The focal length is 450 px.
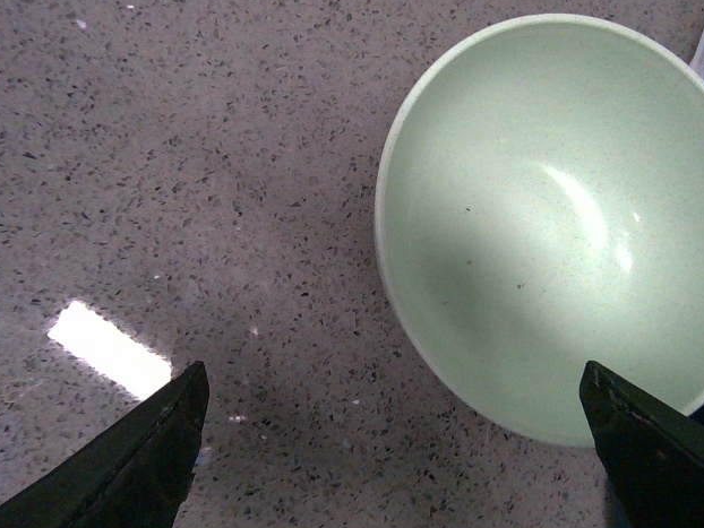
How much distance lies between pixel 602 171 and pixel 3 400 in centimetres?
23.3

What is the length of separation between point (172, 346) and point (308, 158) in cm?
8.7

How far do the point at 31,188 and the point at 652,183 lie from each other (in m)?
0.228

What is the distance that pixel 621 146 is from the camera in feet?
0.562

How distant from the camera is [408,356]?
6.92 inches

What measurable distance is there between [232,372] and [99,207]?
0.076 m

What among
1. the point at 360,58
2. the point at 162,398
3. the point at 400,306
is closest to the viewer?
the point at 162,398

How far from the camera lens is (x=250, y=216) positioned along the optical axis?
17.1cm

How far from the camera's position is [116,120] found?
0.544 ft

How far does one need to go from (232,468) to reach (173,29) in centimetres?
16.7

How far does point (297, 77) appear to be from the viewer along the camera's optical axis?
18.2 centimetres

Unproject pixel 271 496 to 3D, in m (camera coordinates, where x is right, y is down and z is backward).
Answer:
(-0.029, 0.084, -0.159)

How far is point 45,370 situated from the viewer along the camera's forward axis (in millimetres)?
150

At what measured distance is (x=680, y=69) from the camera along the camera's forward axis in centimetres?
14.8

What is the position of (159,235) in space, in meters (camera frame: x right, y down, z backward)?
(-0.070, -0.010, -0.163)

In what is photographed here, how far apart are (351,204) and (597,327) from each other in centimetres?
10.7

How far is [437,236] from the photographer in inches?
7.11

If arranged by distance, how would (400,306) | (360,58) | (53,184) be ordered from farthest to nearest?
(360,58)
(53,184)
(400,306)

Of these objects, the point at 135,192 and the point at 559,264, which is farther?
the point at 559,264

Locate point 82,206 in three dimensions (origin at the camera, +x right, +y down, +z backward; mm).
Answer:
(-96, -21, -160)

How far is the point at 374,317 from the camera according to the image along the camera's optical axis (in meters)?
0.175

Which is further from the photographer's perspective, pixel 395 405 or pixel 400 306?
pixel 395 405
